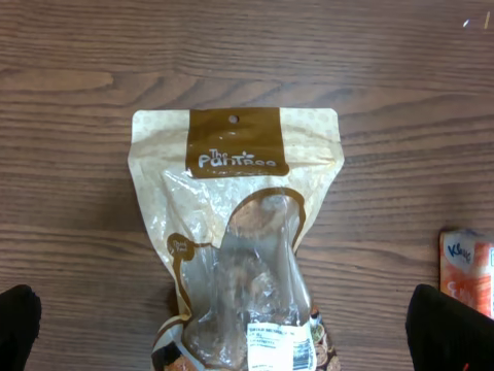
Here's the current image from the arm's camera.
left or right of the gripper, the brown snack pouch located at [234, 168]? Right
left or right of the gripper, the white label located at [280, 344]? Right
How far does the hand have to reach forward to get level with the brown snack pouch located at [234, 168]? 0.138 metres
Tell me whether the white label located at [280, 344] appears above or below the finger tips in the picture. Below
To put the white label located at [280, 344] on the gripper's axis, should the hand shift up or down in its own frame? Down
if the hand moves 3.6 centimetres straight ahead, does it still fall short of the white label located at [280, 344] Yes
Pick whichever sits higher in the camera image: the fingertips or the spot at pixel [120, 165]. The spot at pixel [120, 165]
